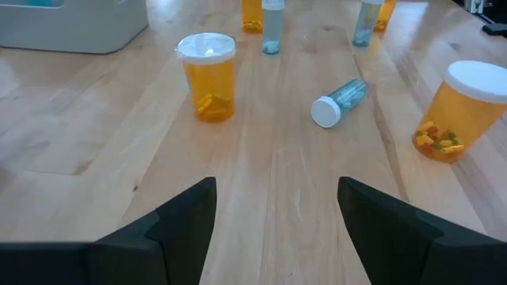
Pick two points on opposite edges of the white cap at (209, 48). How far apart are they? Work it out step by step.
Real span ~ 4.6 cm
Opposite edges: (176, 48), (235, 48)
Span in the image = 235 - 176 = 59 px
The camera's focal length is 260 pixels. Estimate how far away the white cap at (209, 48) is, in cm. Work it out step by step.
Distance = focal length * real span / span in the image = 260 * 4.6 / 59 = 20.3 cm
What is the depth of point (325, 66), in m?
0.31
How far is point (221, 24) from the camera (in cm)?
40.6
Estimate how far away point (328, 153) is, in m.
0.21
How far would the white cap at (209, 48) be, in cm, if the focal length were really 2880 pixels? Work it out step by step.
Distance = focal length * real span / span in the image = 2880 * 4.6 / 59 = 224.5 cm
